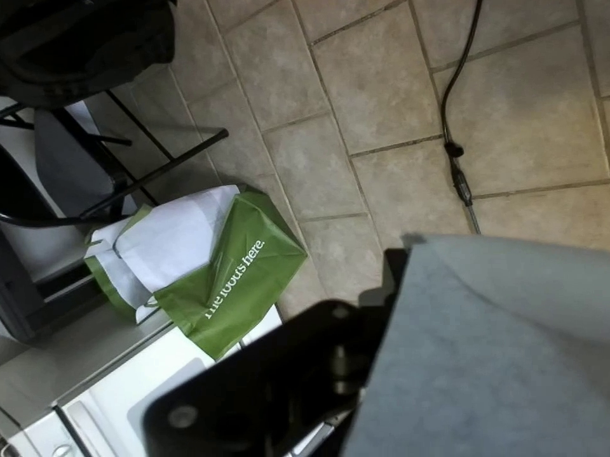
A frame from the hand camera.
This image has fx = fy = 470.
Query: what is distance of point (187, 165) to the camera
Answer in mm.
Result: around 1823 mm
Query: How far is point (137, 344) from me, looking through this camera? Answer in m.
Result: around 1.462 m
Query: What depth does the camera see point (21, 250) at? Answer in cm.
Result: around 185.5 cm
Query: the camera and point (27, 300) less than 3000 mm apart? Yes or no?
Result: yes
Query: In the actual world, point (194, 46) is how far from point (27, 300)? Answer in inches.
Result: around 37.9 in
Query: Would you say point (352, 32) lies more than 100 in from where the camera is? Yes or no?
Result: no
